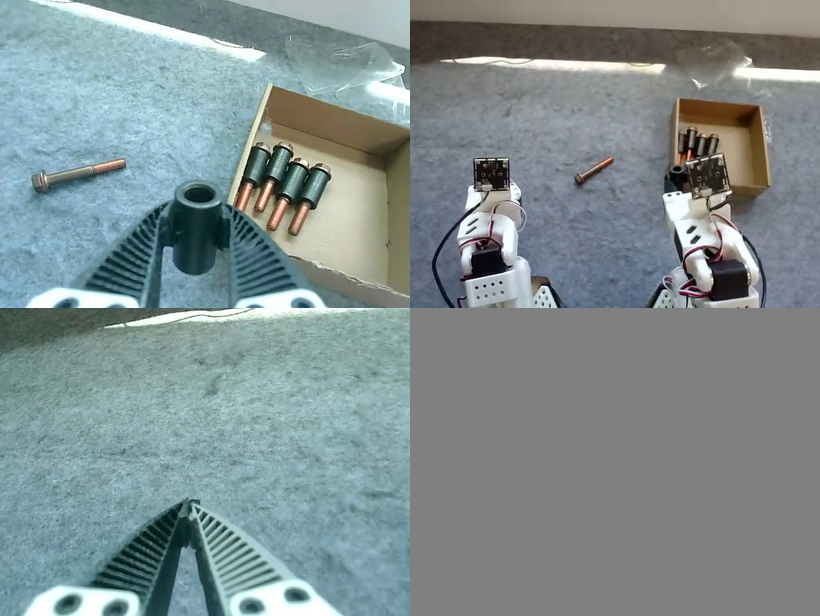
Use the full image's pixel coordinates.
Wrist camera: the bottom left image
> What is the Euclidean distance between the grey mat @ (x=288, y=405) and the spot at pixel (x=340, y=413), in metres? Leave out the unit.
0.039
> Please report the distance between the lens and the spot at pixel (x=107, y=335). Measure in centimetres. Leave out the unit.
34.8
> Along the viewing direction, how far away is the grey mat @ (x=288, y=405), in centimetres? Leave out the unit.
23.3
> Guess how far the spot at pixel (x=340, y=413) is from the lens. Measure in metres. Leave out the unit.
0.219
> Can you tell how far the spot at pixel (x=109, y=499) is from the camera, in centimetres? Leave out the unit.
21.8
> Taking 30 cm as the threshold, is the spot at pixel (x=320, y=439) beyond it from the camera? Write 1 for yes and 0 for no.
0
